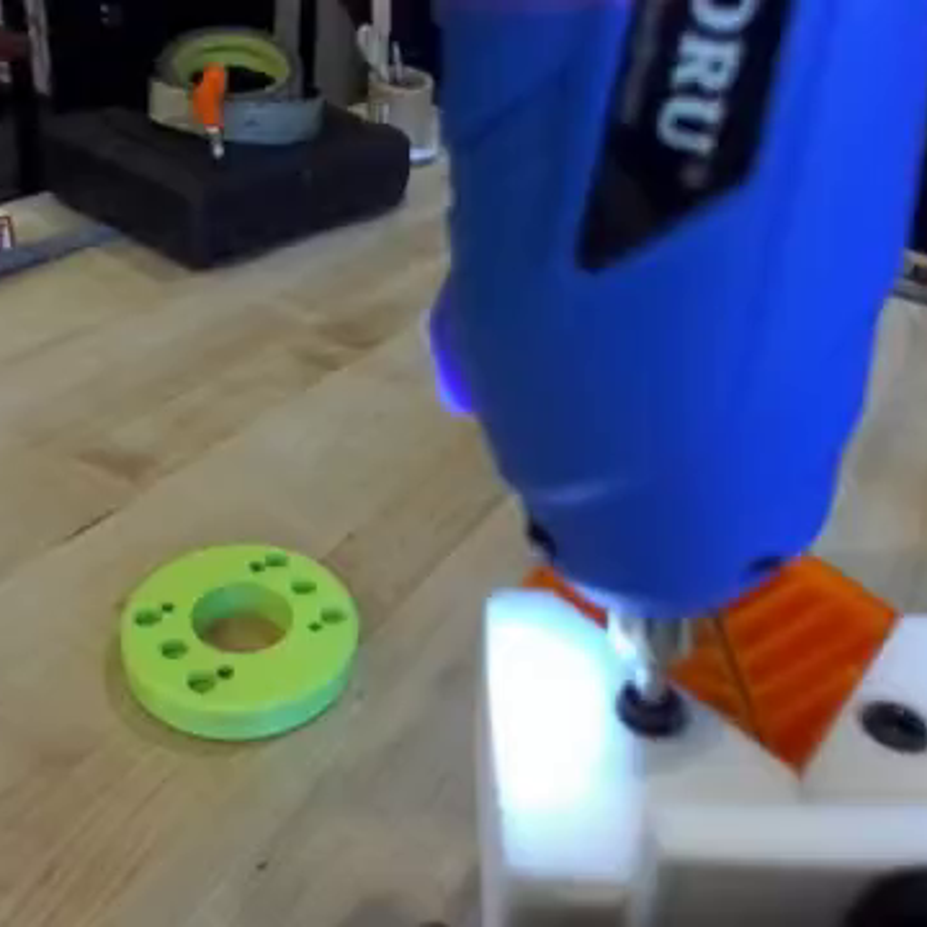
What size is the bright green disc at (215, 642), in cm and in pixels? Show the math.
True span ≈ 8.5 cm
Opposite edges: (122, 642), (356, 642)
Span in pixels = 356 − 122 = 234 px
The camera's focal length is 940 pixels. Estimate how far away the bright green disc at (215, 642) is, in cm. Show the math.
Depth = focal length × true span / span in pixels = 940 × 8.5 / 234 = 34.1 cm
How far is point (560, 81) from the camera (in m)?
0.100
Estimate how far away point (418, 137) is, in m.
0.858
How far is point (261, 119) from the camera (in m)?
0.663
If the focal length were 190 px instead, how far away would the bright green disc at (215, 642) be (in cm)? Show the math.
Depth = focal length × true span / span in pixels = 190 × 8.5 / 234 = 6.9 cm
